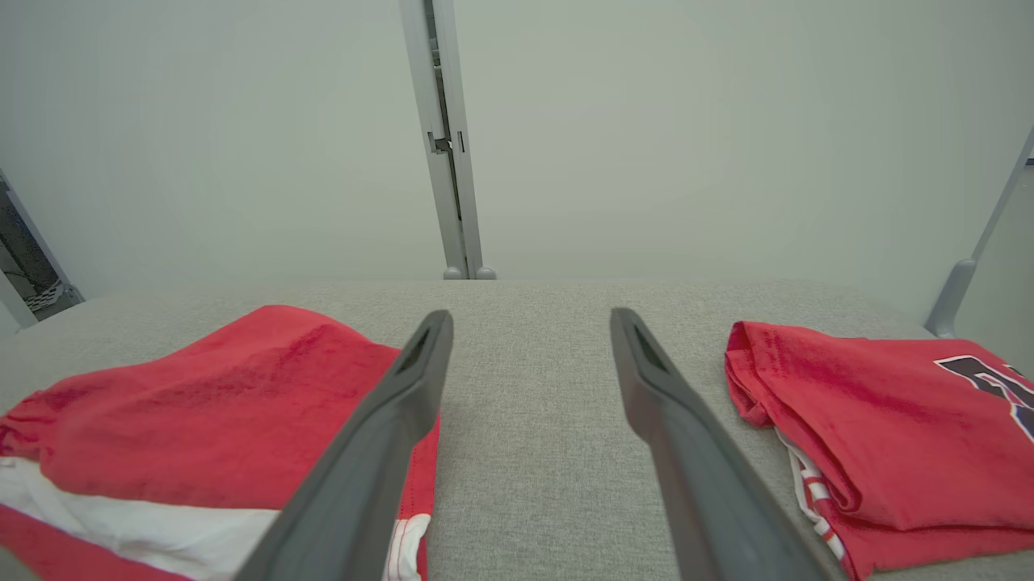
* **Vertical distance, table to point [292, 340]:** 0.083 m
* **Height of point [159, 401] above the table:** 0.068 m
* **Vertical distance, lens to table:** 0.218 m
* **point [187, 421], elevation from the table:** 0.059 m
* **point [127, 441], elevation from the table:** 0.057 m
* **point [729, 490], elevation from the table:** 0.160 m
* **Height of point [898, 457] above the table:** 0.015 m
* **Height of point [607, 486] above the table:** 0.000 m
